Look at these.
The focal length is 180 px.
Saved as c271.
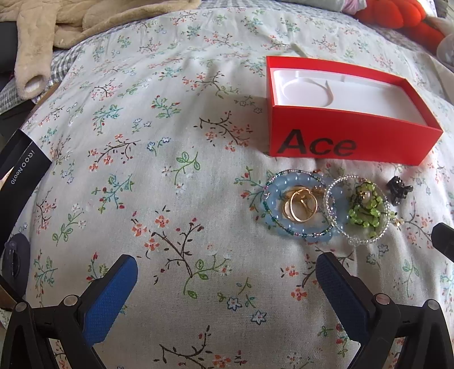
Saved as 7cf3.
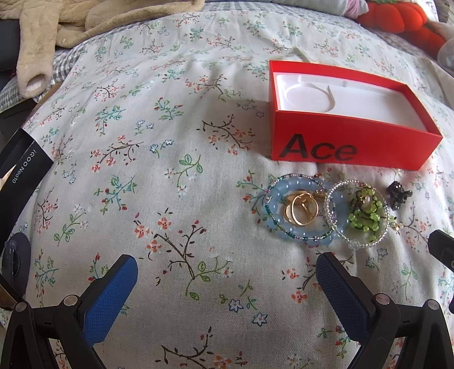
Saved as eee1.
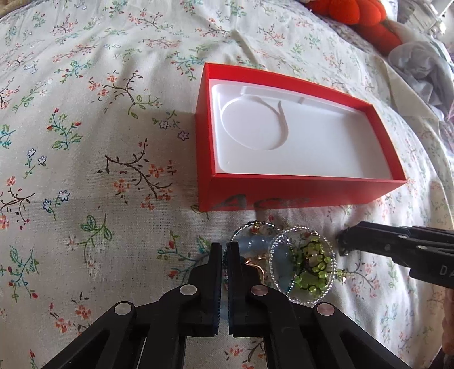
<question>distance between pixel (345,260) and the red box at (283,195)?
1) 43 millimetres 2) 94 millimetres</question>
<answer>2</answer>
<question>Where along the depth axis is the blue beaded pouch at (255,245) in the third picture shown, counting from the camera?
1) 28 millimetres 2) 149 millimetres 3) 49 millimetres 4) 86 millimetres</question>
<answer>2</answer>
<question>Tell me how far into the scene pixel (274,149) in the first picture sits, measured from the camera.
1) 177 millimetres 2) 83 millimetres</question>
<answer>1</answer>
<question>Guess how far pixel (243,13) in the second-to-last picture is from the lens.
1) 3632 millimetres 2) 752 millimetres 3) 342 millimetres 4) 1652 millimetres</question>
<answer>3</answer>
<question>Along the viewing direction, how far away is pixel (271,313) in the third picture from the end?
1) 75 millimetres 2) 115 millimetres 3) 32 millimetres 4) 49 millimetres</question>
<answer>2</answer>
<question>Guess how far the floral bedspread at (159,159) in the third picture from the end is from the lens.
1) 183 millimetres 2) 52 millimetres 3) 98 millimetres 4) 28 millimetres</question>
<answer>1</answer>
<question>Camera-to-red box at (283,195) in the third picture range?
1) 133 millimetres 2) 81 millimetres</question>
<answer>1</answer>
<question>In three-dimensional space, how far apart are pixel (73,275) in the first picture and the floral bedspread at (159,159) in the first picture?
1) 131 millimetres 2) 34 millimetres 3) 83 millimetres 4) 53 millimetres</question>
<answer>1</answer>
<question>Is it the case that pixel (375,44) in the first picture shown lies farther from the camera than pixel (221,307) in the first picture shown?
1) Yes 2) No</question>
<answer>1</answer>
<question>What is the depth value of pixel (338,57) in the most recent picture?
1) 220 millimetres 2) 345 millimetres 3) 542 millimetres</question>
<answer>2</answer>
